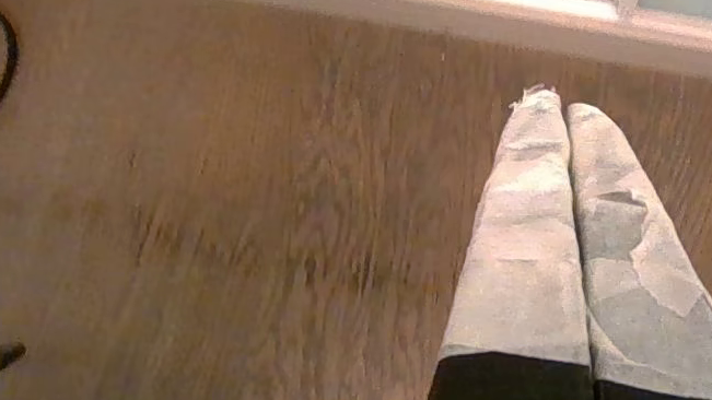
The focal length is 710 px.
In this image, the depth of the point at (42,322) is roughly seven hundred five millimetres.
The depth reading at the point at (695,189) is six hundred forty-eight millimetres.
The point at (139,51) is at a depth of seven hundred sixty-nine millimetres.
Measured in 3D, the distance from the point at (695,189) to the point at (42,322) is six hundred twenty-two millimetres.
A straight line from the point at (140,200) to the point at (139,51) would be one hundred sixty millimetres long.
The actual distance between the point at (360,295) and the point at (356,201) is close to ninety millimetres.
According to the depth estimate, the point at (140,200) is seven hundred twenty-four millimetres from the camera.
